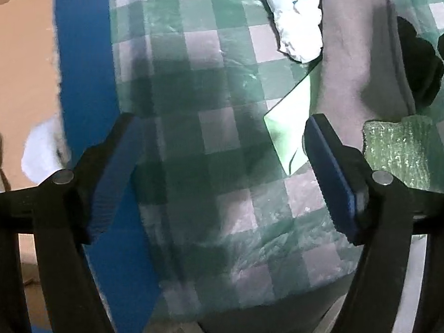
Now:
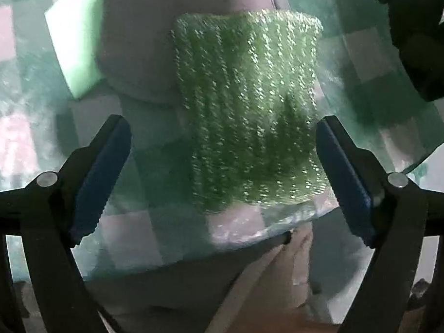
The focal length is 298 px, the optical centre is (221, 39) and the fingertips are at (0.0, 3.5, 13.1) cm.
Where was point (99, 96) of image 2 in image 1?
[303, 172]
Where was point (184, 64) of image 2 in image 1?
[370, 150]
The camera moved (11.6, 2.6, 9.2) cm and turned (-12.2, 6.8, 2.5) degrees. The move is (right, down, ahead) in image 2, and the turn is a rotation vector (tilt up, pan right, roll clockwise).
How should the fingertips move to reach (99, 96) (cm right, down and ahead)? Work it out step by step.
In image 1: (303, 172)
Lens distortion: too large to triangulate
Estimated depth ≈ 16.0 cm
Right of the camera ≈ -7.1 cm
Down from the camera ≈ 3.3 cm
From the fingertips = (right, down, depth) - fingertips = (-7.1, 3.3, 16.0) - (0.0, 3.5, 13.1) = (-7.1, -0.2, 2.9) cm
Between the fingers? no
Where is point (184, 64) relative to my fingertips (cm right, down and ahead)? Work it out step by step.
In image 1: (370, 150)
Lens distortion: too large to triangulate
Estimated depth ≈ 14.5 cm
Right of the camera = (x - centre x) * depth / focal length = (184 - 221) * 14.5 / 298 = -1.8 cm
Down from the camera = (y - centre y) * depth / focal length = (64 - 39) * 14.5 / 298 = 1.2 cm
From the fingertips = (right, down, depth) - fingertips = (-1.8, 1.2, 14.5) - (0.0, 3.5, 13.1) = (-1.8, -2.3, 1.4) cm
Between the fingers? no
